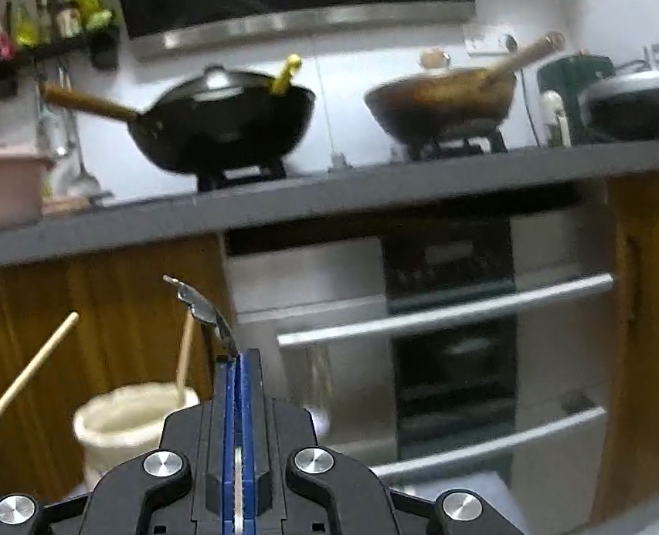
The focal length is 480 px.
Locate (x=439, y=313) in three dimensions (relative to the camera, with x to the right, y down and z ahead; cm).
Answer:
(14.1, 5.8, 59.7)

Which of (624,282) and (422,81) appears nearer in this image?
(624,282)

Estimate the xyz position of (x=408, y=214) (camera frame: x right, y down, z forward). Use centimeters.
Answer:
(10.9, -7.2, 64.7)

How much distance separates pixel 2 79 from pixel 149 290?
0.930 m

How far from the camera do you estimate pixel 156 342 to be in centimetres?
59.9

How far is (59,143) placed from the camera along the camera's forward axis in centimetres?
103.6

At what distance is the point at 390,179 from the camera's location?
1.903 feet

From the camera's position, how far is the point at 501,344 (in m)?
0.654

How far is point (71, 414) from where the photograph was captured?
0.600m

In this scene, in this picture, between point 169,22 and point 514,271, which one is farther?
point 169,22

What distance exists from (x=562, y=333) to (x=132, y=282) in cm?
62.7

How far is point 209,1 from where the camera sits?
3.223 feet

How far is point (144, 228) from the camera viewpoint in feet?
1.816

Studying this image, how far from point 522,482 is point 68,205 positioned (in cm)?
108.6

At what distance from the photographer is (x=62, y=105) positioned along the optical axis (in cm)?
58.0

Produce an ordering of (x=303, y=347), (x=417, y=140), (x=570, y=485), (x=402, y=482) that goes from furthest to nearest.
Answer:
(x=417, y=140), (x=570, y=485), (x=402, y=482), (x=303, y=347)

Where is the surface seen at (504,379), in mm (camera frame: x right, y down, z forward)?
(265, 164, 663)

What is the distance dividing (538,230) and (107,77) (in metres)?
1.064

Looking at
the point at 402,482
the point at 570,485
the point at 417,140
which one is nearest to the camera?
the point at 402,482

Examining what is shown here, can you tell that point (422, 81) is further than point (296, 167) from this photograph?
No

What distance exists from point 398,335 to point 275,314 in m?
0.167

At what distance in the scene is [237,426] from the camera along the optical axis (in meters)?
0.098

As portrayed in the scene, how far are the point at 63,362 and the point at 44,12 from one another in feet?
3.010
